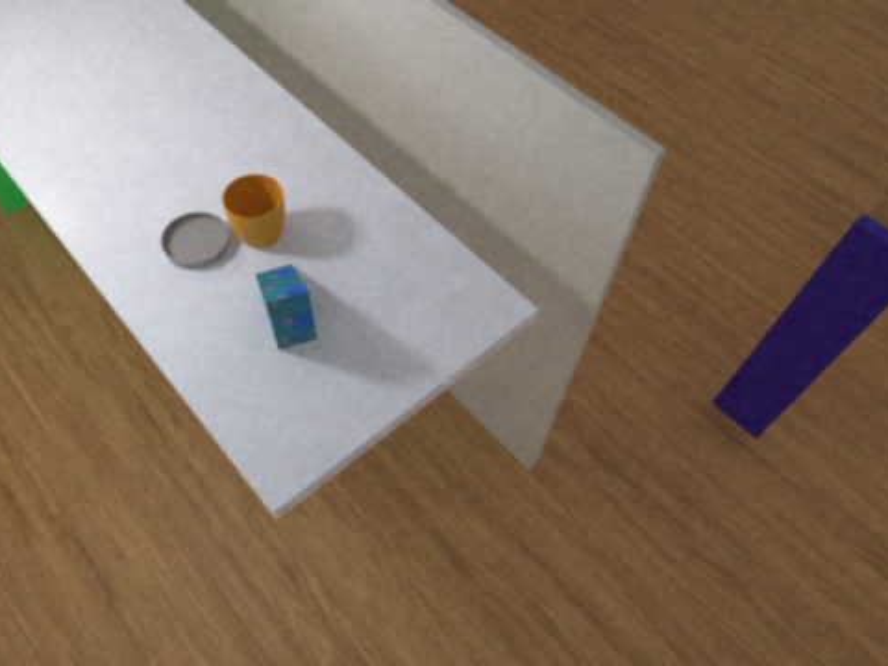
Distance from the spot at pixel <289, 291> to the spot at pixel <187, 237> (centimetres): 29
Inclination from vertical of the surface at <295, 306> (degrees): 1
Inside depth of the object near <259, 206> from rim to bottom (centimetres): 9
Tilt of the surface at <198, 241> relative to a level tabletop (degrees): 0
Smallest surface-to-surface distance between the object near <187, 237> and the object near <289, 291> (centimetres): 7
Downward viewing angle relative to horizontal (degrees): 57
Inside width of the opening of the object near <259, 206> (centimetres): 9
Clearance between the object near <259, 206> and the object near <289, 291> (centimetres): 4
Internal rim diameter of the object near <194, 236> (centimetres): 11
